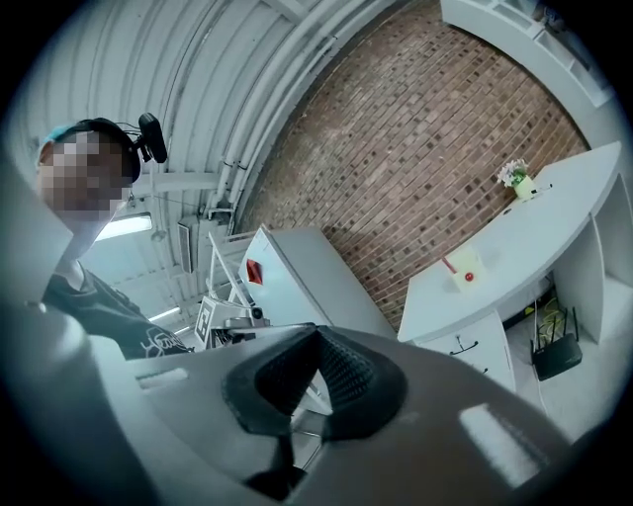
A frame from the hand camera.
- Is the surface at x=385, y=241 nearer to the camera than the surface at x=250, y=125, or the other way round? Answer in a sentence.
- The closer one is the surface at x=385, y=241.
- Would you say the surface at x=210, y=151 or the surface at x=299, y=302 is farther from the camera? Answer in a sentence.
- The surface at x=210, y=151 lies farther out.
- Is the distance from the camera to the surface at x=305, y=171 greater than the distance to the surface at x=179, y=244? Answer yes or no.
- no
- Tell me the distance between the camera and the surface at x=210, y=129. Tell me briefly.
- Roughly 108.5 cm from the viewpoint.
